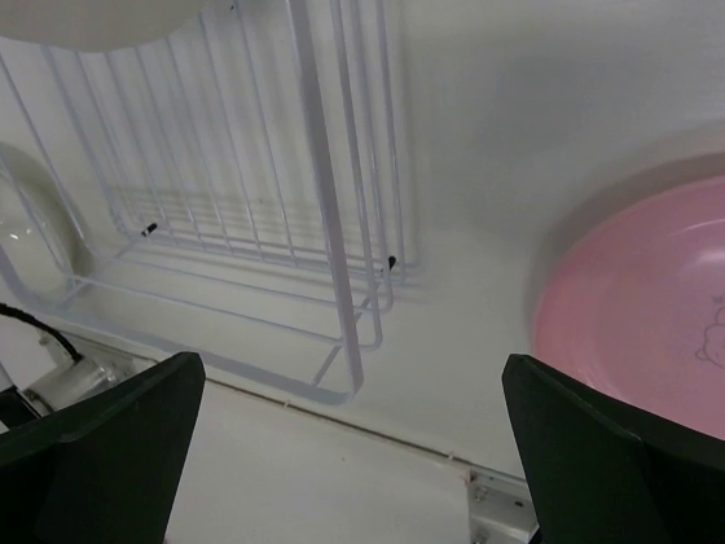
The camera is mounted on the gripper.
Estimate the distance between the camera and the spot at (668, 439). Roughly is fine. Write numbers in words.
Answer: eight centimetres
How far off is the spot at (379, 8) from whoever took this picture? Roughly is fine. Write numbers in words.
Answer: twenty-six centimetres
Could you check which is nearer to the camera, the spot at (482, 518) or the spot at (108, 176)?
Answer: the spot at (482, 518)
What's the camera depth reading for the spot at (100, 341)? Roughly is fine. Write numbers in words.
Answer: sixty-two centimetres
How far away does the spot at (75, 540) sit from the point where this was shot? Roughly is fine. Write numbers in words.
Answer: eight centimetres
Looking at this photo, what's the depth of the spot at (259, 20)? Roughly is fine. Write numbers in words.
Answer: thirty centimetres
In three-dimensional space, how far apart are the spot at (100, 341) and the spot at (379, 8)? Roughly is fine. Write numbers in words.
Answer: fifty-three centimetres
